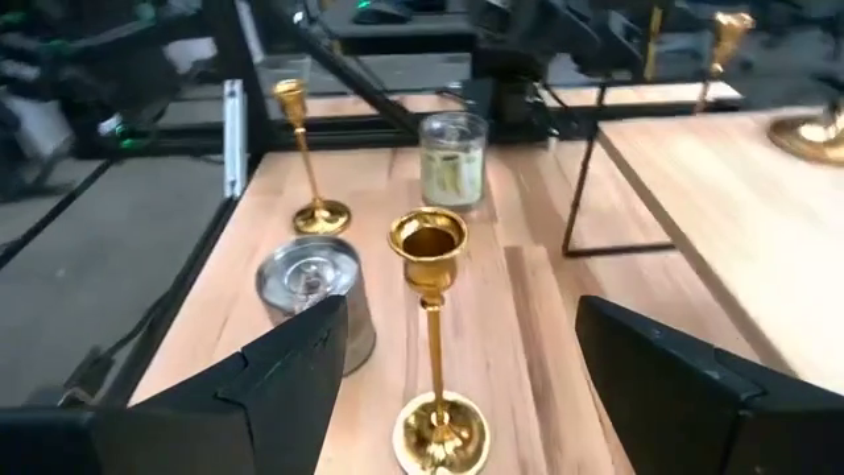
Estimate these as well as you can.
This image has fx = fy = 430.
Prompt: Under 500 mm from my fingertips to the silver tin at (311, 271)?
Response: yep

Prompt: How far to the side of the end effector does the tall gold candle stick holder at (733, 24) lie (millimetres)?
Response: right: 269 mm

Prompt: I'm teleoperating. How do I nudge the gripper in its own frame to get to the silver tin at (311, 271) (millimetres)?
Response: left: 98 mm / down: 78 mm / forward: 190 mm

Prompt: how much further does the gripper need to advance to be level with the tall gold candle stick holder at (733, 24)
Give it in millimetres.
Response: about 340 mm

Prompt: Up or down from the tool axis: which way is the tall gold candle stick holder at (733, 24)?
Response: up

